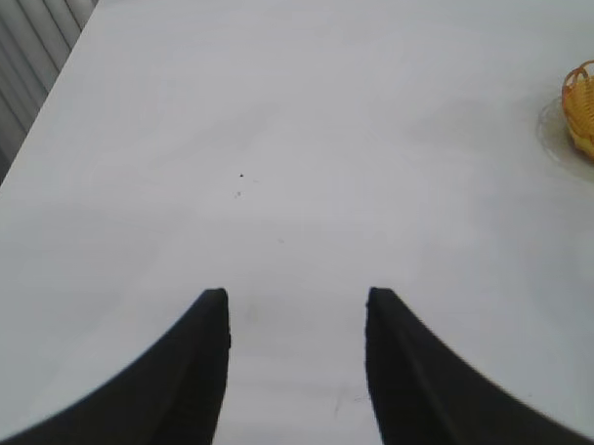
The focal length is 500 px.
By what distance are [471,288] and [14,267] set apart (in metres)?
0.35

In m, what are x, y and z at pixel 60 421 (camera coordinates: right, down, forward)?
(-0.032, 0.027, 0.069)

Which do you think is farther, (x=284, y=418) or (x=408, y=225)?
(x=408, y=225)

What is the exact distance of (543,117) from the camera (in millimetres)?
482

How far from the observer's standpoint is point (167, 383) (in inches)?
3.16

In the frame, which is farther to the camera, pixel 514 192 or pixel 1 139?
pixel 1 139

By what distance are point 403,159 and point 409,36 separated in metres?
0.18

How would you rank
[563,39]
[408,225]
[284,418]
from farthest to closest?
[563,39] > [408,225] > [284,418]

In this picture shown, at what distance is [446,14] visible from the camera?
574mm

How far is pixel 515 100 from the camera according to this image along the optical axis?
495 millimetres

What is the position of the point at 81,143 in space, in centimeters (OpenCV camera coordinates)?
(-19.7, -7.2, 46.2)

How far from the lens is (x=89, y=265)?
1.283 feet

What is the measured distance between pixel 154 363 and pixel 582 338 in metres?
0.36

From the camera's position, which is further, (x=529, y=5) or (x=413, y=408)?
(x=529, y=5)

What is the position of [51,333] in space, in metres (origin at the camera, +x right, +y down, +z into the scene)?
(-0.174, 0.078, 0.361)

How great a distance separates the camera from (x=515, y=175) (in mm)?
442

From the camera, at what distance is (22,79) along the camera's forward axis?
0.73 meters

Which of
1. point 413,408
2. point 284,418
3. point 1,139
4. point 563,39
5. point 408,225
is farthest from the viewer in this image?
point 1,139

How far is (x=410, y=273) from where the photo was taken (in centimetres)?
38.7

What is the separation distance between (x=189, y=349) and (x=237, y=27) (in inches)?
20.78

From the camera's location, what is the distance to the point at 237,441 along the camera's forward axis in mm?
322

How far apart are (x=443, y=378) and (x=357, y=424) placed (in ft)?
0.87

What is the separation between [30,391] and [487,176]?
388 millimetres
